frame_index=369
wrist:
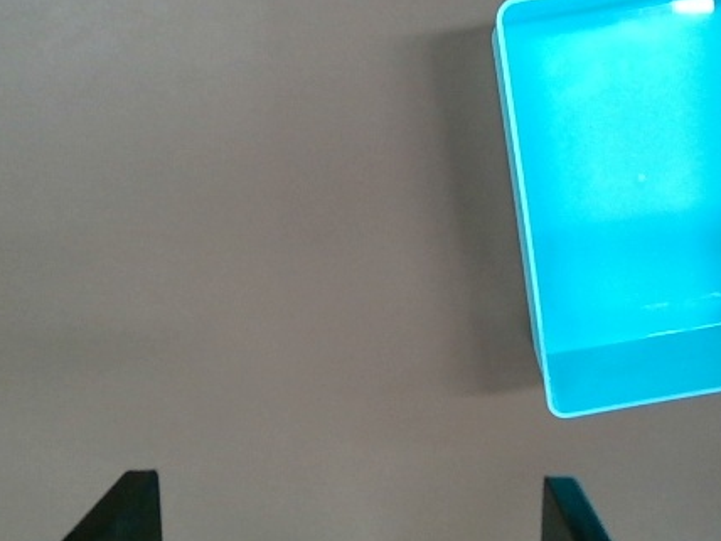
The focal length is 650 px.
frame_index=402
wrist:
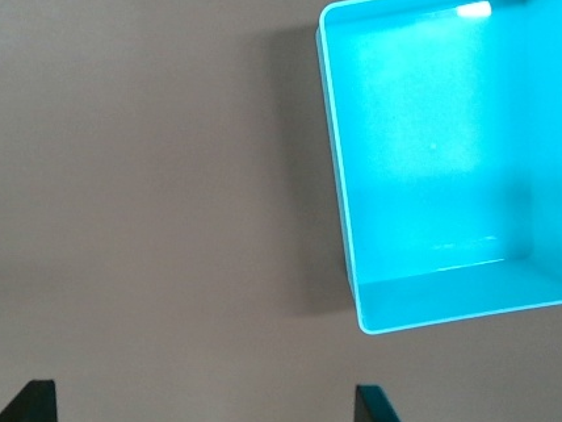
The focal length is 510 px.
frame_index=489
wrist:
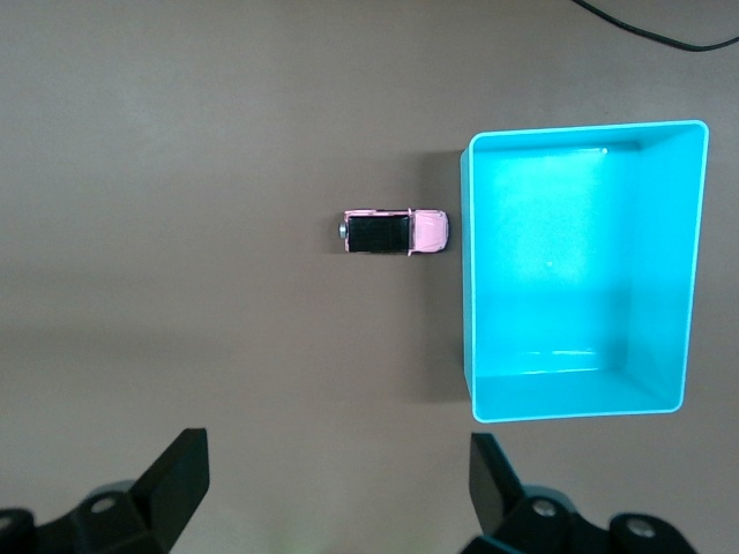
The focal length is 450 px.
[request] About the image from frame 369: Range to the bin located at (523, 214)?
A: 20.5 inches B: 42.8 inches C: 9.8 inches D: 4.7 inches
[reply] A
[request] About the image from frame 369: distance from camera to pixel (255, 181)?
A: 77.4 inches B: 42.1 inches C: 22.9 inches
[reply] C
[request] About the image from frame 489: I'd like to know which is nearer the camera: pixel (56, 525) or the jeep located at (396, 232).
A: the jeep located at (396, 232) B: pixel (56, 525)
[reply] B
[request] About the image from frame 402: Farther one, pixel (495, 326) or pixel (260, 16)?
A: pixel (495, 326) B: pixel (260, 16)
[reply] A
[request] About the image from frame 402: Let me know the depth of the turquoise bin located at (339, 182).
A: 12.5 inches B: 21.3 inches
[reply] B
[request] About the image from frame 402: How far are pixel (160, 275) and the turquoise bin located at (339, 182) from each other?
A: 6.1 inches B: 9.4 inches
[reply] B
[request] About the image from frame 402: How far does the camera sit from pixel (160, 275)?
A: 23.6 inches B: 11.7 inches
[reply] A
